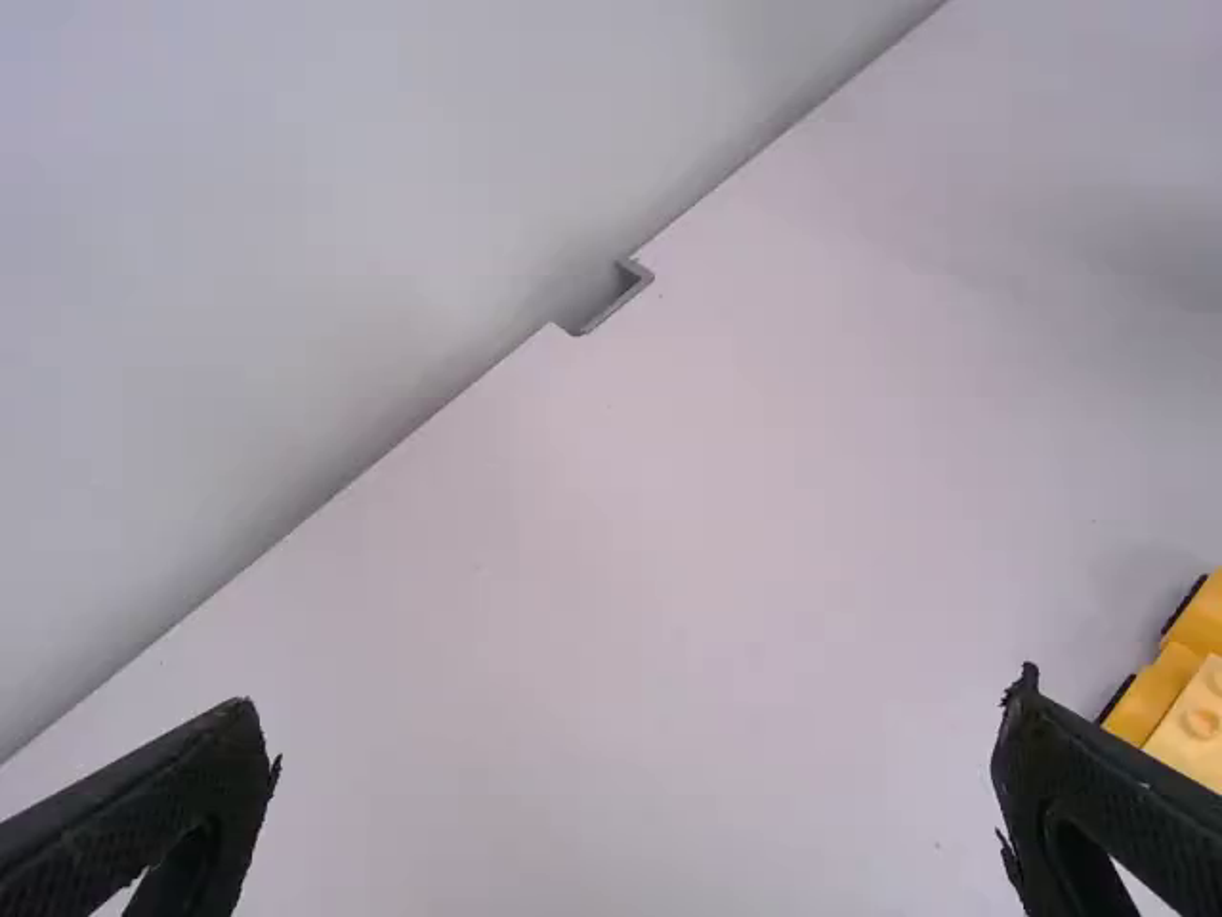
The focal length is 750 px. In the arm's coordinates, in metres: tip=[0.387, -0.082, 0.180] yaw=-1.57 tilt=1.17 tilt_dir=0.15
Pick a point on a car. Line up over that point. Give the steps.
Car: at (1154, 721)
Going straight down, the gripper lands: below the image
Gap right in the image ≈ 0.113 m
Gap up in the image ≈ 0.052 m
Image right, in the arm's axes = (cos(yaw), sin(yaw)) = (cos(-1.57), sin(-1.57)) = (0.001, -1.000)
Image up, in the arm's axes = (-sin(yaw), cos(yaw)) = (1.000, 0.001)
Move = gap right × image right + gap up × image up = 0.113 × (0.001, -1.000) + 0.052 × (1.000, 0.001) = (0.052, -0.113) m
Target = tip + move = (0.387, -0.082) + (0.052, -0.113) = (0.439, -0.195) m
Distance to move = √(0.052² + (-0.113)²) = 0.124 m
Lined up before the move (within 0.02 m)? 0.124 ≥ 0.02, so no
